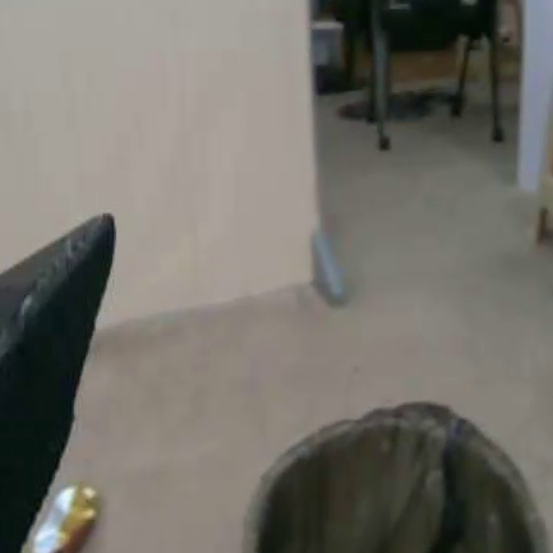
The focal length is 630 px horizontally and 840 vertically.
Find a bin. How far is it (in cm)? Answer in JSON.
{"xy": [393, 535], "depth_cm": 66.5}
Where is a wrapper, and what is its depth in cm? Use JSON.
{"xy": [60, 538], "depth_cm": 90.2}
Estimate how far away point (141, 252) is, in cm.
148.6
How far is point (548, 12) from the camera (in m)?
1.93
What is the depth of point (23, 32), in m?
1.32
